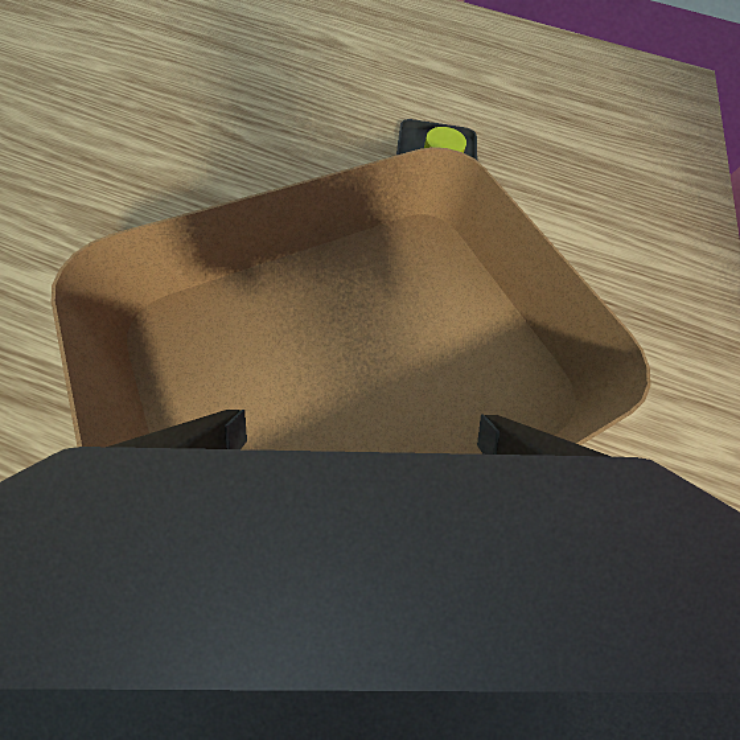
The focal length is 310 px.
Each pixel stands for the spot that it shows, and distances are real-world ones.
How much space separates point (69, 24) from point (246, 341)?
545mm

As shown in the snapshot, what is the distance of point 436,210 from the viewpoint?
1.025 ft

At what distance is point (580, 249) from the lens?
12.63 inches

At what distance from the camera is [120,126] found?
342 millimetres

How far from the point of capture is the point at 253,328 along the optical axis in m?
0.26

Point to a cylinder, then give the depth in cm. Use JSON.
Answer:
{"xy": [445, 139], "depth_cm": 33.4}

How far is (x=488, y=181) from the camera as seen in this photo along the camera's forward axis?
10.02 inches

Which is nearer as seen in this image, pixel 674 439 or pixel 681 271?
pixel 674 439

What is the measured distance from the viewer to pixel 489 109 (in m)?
0.40

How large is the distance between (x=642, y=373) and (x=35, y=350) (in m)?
0.43

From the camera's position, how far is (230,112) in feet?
1.19

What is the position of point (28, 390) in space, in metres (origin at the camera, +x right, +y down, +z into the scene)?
(-0.251, 0.015, 0.229)

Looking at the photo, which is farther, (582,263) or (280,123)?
(280,123)

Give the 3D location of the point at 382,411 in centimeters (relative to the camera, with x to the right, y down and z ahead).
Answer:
(1.0, 3.2, 23.8)

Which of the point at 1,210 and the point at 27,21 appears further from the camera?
the point at 27,21

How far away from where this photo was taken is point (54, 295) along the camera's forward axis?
18.4 centimetres

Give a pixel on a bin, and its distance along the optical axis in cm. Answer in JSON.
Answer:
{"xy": [344, 319], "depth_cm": 26.6}

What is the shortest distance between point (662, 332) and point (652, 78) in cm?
45.7

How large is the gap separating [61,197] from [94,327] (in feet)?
0.64
